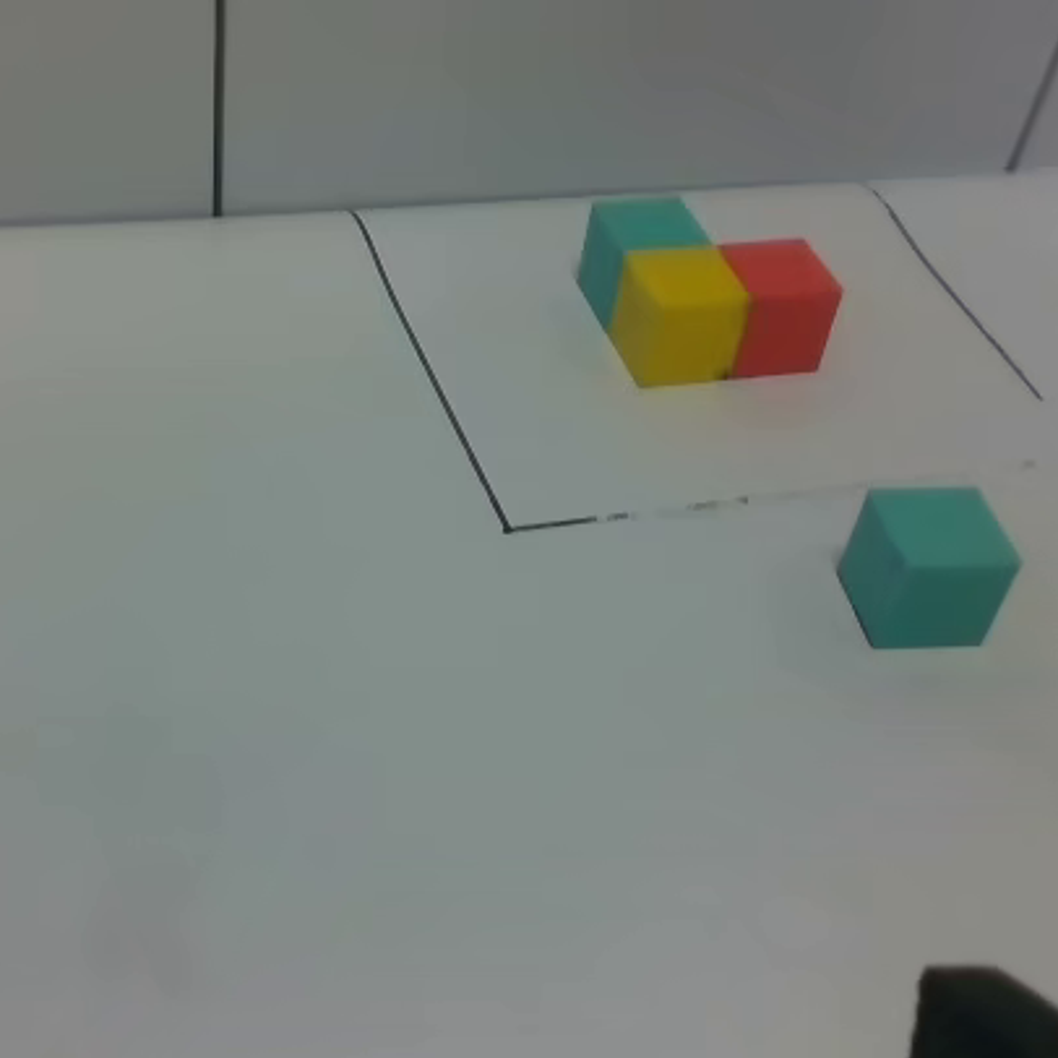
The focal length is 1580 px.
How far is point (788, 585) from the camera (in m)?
0.542
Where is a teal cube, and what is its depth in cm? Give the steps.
Position in the image: (926, 564)
Opposite edges: (837, 568), (1017, 568)
Apparent size = 1017 - 837 = 180 px
Real size ≈ 5.8 cm
Depth = focal length * real size / apparent size = 1580 * 5.8 / 180 = 50.9 cm
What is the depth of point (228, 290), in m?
0.651
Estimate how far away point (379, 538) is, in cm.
54.8
